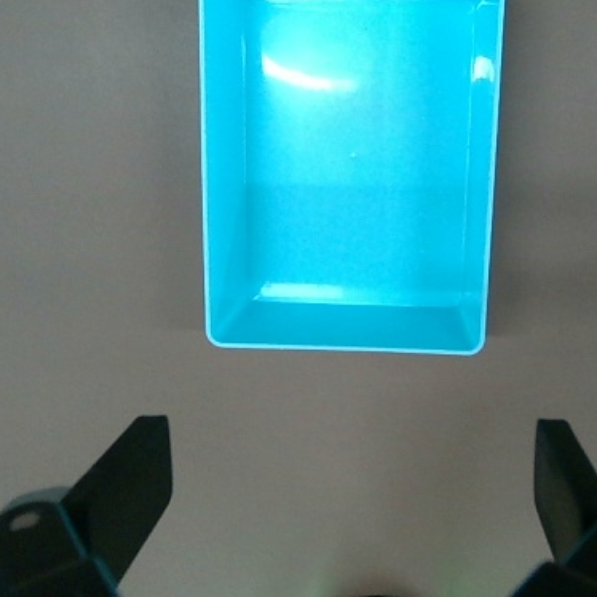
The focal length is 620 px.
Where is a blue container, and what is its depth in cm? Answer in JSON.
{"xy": [351, 74], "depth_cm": 59.5}
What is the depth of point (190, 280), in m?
0.630
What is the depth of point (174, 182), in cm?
61.4
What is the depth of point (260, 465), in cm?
66.4
